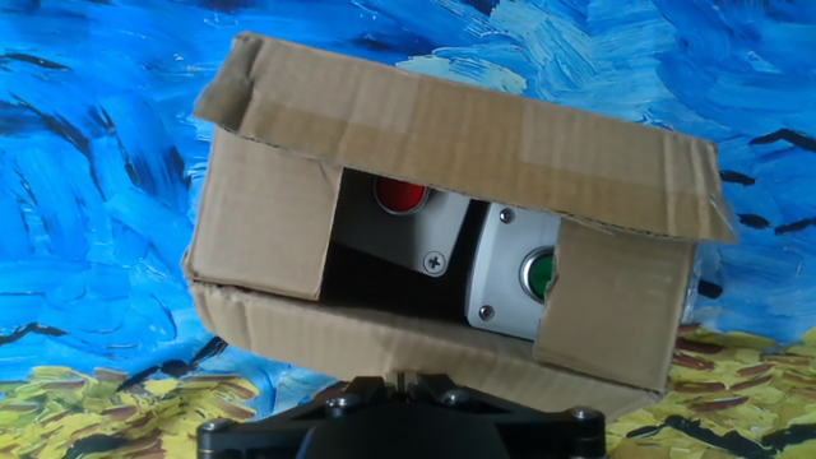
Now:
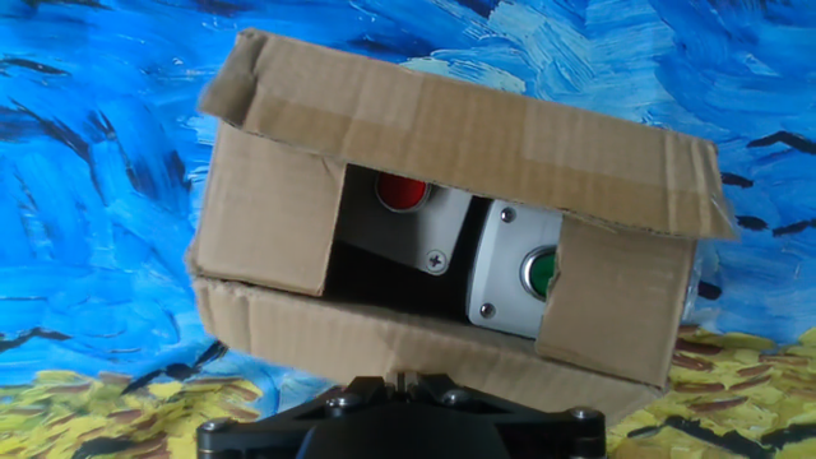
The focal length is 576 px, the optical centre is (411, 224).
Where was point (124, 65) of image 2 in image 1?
[123, 64]
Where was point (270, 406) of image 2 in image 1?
[266, 404]
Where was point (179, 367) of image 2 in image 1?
[175, 364]
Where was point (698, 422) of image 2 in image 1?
[698, 422]
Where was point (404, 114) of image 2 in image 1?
[402, 115]
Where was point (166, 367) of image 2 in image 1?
[162, 364]
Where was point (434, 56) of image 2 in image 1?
[435, 54]
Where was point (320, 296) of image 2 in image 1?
[317, 300]
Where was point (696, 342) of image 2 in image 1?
[697, 341]
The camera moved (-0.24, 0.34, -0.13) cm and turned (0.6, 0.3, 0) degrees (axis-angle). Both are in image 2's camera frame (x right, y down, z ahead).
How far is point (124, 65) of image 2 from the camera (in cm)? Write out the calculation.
Same point in image 1: (123, 64)
Lens distortion: small
Without the rotation = (123, 64) rotated by (-0.6, -0.3, 0) degrees = (120, 70)
Shift in y = 70 - 65 = 5 px, too small to triangulate
Depth ≈ 38.4 cm
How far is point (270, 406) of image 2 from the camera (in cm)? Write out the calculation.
Same point in image 1: (266, 404)
Lens distortion: small
Without the rotation = (266, 404) rotated by (-0.6, -0.3, 0) degrees = (262, 411)
Shift in x = 262 - 270 = -8 px, too small to triangulate
Depth ≈ 37.6 cm
